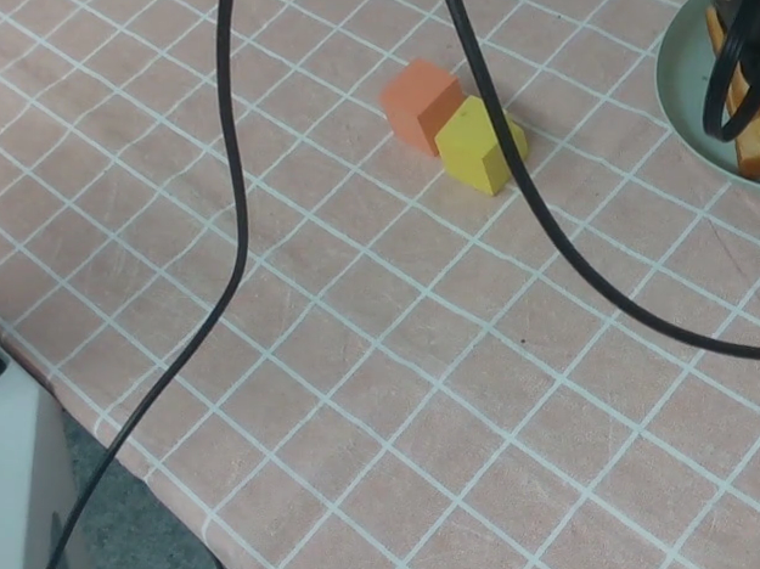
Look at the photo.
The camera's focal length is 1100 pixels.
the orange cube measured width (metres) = 0.041
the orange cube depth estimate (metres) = 0.620
